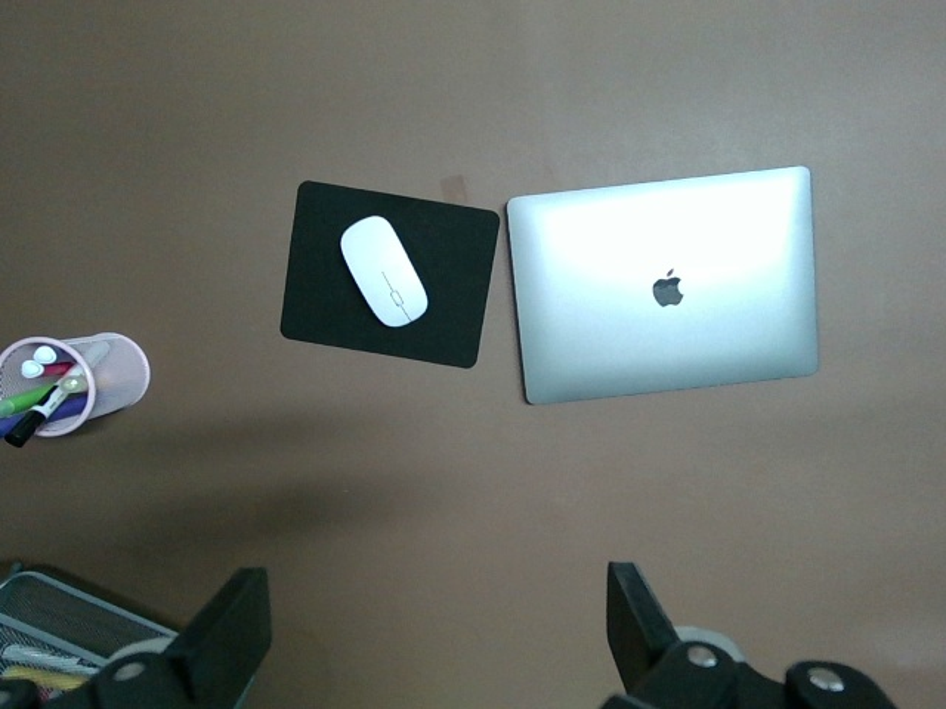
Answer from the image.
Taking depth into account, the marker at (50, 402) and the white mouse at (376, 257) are 31.7 centimetres apart.
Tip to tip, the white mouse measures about 11.2 centimetres.
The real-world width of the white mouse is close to 5.5 centimetres.
